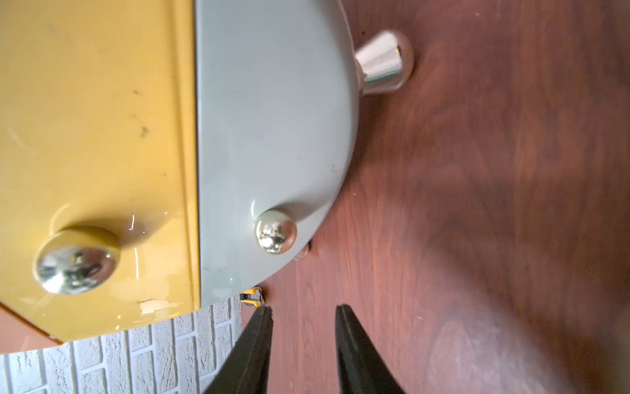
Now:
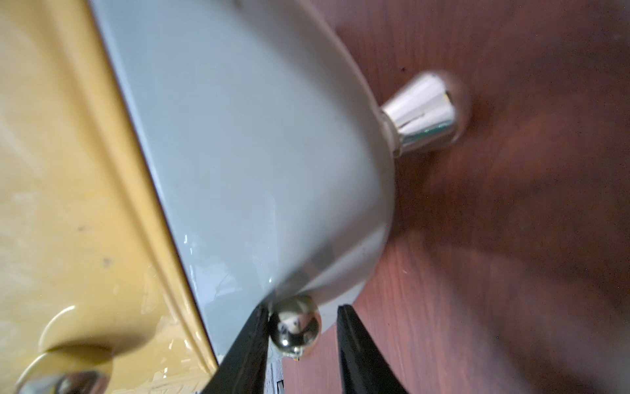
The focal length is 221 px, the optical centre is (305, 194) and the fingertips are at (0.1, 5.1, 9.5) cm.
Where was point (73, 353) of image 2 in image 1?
[88, 232]
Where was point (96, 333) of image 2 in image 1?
[111, 215]
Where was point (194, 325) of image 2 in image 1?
[193, 223]
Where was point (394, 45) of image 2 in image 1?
[358, 13]
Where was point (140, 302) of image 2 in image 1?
[158, 183]
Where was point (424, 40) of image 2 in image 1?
[379, 7]
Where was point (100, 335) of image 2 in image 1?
[114, 217]
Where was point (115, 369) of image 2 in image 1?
[122, 257]
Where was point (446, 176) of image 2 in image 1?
[391, 115]
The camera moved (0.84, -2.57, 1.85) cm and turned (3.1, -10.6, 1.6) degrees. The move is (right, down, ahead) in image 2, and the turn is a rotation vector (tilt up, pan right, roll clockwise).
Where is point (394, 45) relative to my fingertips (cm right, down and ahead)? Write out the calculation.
Same point in image 1: (358, 13)
Lens distortion: small, but non-square pixels can throw off triangulation
Estimated depth ≈ 10.4 cm
Right of the camera ≈ 4.2 cm
Down from the camera ≈ -6.5 cm
Offset = (right, down, depth) - fingertips = (4.2, -6.5, 10.4) - (0.1, 5.1, 9.5) = (4.1, -11.6, 0.9) cm
Is that point where the fingertips would close? no
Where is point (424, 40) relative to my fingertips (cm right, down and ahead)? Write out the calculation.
Same point in image 1: (379, 7)
Lens distortion: small, but non-square pixels can throw off triangulation
Estimated depth ≈ 8.9 cm
Right of the camera ≈ 4.8 cm
Down from the camera ≈ -5.8 cm
Offset = (right, down, depth) - fingertips = (4.8, -5.8, 8.9) - (0.1, 5.1, 9.5) = (4.7, -10.9, -0.6) cm
Is that point where the fingertips would close? no
